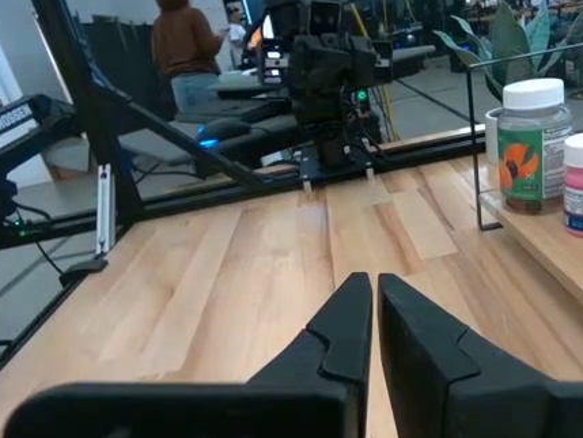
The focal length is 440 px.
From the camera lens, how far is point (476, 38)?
1.974 feet

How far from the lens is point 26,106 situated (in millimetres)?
781

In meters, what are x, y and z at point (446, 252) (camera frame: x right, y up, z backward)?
(0.165, -0.035, -0.452)

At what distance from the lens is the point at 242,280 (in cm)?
50.3

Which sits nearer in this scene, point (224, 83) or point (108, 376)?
point (108, 376)

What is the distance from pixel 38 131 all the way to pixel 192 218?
29.7 cm

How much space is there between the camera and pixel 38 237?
81.9 centimetres

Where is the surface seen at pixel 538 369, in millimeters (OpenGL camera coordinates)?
(169, -103, -284)

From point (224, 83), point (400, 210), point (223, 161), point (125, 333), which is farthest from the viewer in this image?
point (224, 83)

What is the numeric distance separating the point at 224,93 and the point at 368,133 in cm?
69.6

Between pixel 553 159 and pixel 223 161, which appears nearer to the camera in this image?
pixel 553 159

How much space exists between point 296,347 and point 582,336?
0.322m

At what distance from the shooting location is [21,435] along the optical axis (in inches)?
1.50

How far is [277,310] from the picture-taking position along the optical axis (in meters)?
0.428

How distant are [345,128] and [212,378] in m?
0.474

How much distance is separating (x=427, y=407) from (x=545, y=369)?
0.905 feet

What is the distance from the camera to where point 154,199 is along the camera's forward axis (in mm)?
824

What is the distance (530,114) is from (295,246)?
12.04 inches

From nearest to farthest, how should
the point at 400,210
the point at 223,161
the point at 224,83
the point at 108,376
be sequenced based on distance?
the point at 108,376 < the point at 400,210 < the point at 223,161 < the point at 224,83

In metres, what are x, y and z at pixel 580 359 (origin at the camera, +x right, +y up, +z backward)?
(0.199, -0.097, -0.283)

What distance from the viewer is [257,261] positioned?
21.18 inches

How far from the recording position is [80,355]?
1.436 ft

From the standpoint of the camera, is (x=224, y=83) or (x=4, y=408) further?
(x=224, y=83)
